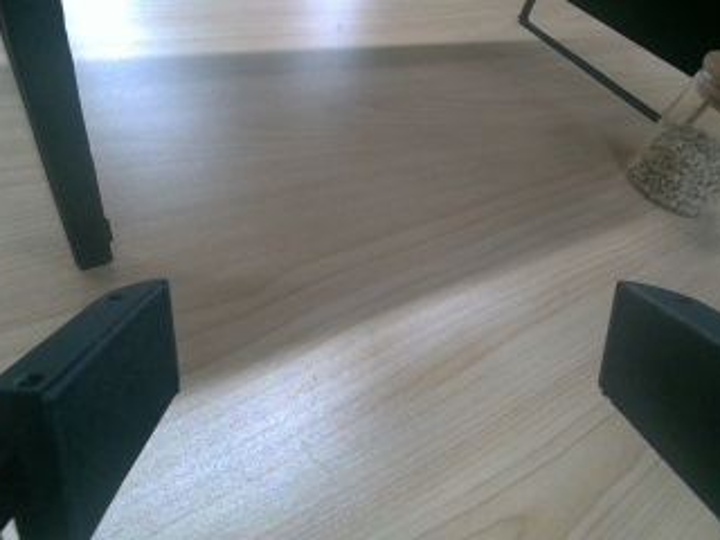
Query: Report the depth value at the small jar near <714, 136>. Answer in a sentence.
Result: The distance from the camera to the small jar near <714, 136> is 26.1 centimeters.
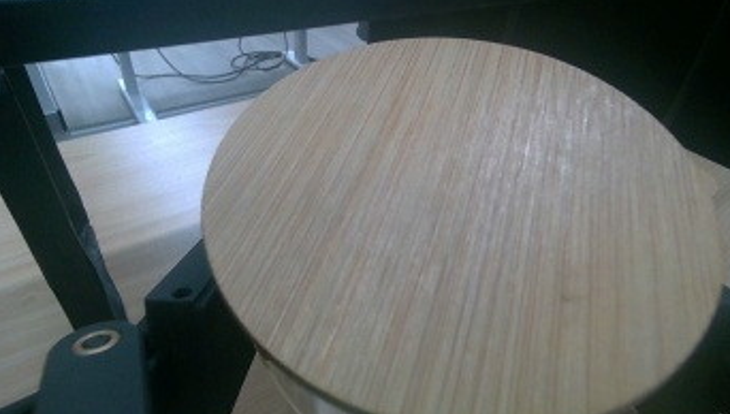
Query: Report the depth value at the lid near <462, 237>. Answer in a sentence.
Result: The distance from the camera to the lid near <462, 237> is 7.0 centimeters.
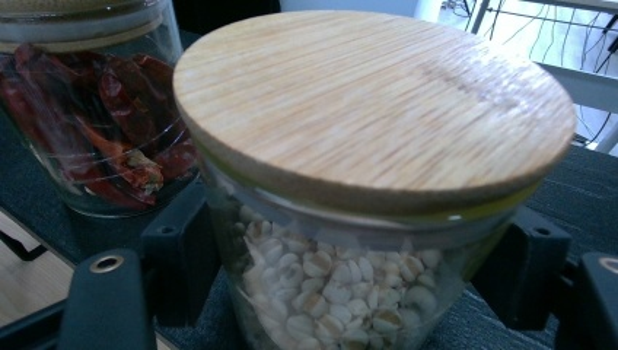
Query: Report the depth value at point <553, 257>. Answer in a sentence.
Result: The distance from the camera to point <553, 257> is 6.8 centimeters.
